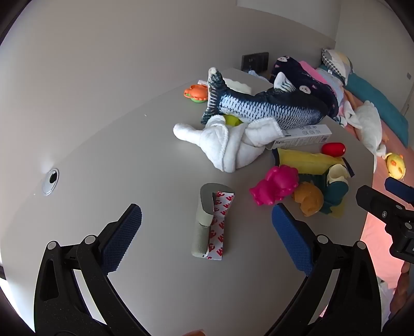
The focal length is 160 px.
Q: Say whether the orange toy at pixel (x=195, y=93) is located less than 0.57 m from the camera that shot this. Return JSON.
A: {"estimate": true}
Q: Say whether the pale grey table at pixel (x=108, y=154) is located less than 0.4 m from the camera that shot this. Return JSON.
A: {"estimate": true}
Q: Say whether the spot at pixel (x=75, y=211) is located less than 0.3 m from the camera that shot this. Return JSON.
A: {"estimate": true}
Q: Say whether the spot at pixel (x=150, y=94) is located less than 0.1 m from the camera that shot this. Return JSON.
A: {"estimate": false}
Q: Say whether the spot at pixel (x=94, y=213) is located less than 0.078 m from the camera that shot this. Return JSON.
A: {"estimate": false}
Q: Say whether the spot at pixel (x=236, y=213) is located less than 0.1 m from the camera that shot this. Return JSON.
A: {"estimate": false}
